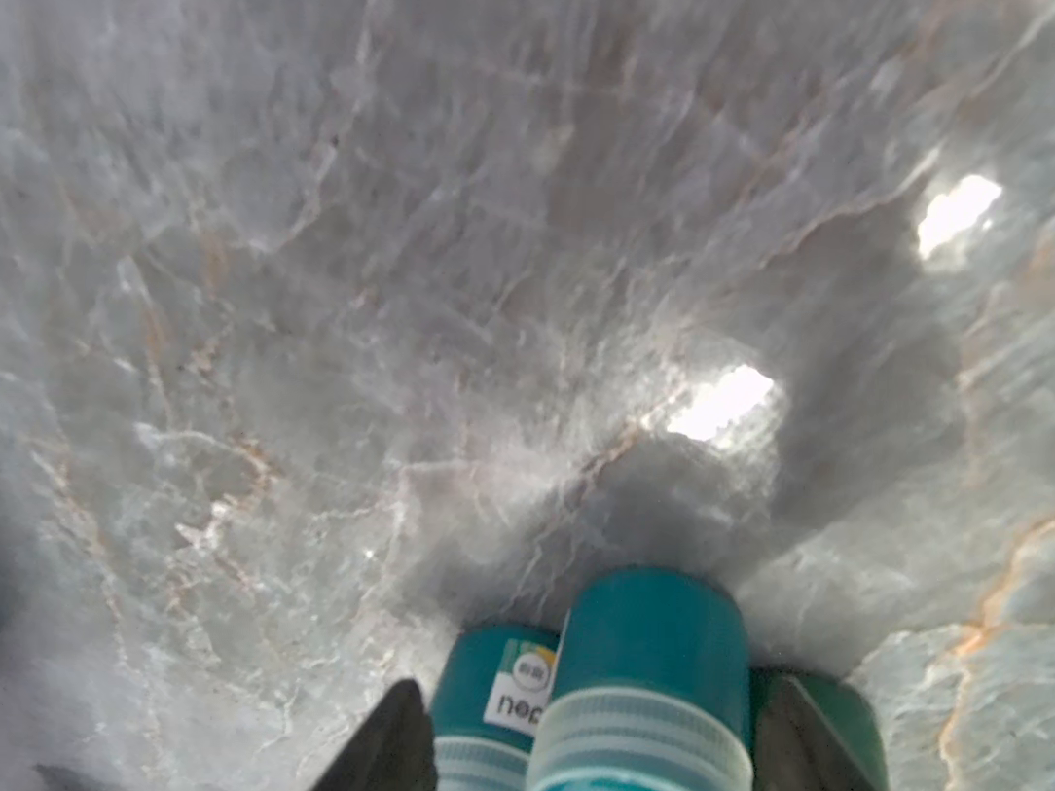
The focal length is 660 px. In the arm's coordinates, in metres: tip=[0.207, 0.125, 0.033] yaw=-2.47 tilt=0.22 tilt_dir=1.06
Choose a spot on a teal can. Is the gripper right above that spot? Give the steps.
Teal can: at (646, 652)
Where the gripper would land: (589, 726)
Offset right in the image ≈ 0.007 m
Offset up in the image ≈ 0.004 m
Image right, in the arm's axes = (cos(yaw), sin(yaw)) = (cos(-2.47), sin(-2.47)) = (-0.783, -0.622)
Image up, in the arm's axes = (-sin(yaw), cos(yaw)) = (0.622, -0.783)
Move = offset right × image right + offset up × image up = 0.007 × (-0.783, -0.622) + 0.004 × (0.622, -0.783) = (-0.003, -0.007) m
Target = tip + move = (0.207, 0.125) + (-0.003, -0.007) = (0.204, 0.118) m
Distance to move = √((-0.003)² + (-0.007)²) = 0.008 m
Lined up (within 0.02 m)? 0.008 < 0.02, so yes
